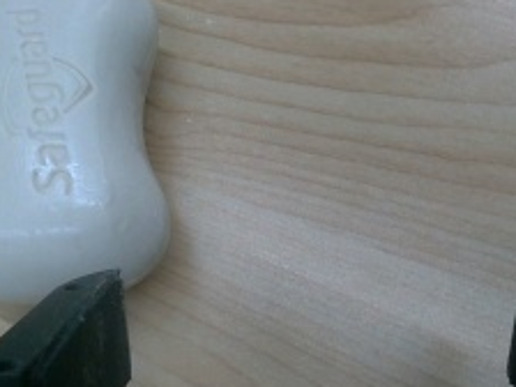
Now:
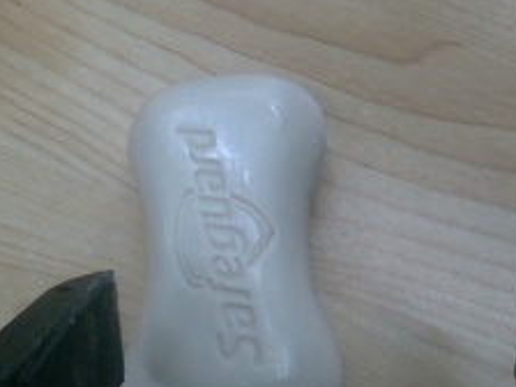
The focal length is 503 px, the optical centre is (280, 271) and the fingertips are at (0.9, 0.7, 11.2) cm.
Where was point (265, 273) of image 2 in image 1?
[80, 119]
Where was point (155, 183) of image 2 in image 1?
out of view
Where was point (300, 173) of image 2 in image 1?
[123, 46]
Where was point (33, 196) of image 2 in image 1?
out of view
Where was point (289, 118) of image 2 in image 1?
[111, 0]
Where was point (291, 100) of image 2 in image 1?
out of view
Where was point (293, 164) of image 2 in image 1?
[115, 36]
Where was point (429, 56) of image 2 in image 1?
out of view
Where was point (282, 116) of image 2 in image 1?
out of view
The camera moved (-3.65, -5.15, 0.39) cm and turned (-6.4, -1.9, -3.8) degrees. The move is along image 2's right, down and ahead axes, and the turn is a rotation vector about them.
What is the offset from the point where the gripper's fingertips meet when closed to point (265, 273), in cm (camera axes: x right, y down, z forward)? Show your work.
Same point in image 1: (80, 119)
Lens distortion: small
With the camera's turn undone = (80, 119) rotated by (6.4, 1.9, 3.8) degrees = (104, 45)
Disparity in y = 45 - 273 = -228 px
Pixels from centre = 45 - 271 = -226 px
Depth = (focal length · move down - pixels from centre · move ahead) / disparity = (503 · (-5.15) - (-226) · 0.39) / (-228) = (-2590.45 - (-88.14)) / (-228) = -2502.31 / (-228) = 11.0 cm
Right of the camera = (x - centre x) · depth / focal length = (265 - 280) · 11.0 / 503 = -0.3 cm
Down from the camera = (y - centre y) · depth / focal length = (273 - 271) · 11.0 / 503 = 0.0 cm
Offset = (right, down, depth) - fingertips = (-0.3, 0.0, 11.0) - (0.9, 0.7, 11.2) = (-1.2, -0.7, -0.2) cm
Between the fingers? yes
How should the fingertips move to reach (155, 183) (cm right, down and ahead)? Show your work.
Same point in image 1: out of view, so can't triangulate
Depth by eye ≈ 11.8 cm
Right of the camera = (x - centre x) · depth / focal length = (155 - 280) · 11.8 / 503 = -2.9 cm
Down from the camera = (y - centre y) · depth / focal length = (183 - 271) · 11.8 / 503 = -2.1 cm
Offset = (right, down, depth) - fingertips = (-2.9, -2.1, 11.8) - (0.9, 0.7, 11.2) = (-3.8, -2.8, 0.6) cm
Between the fingers? no
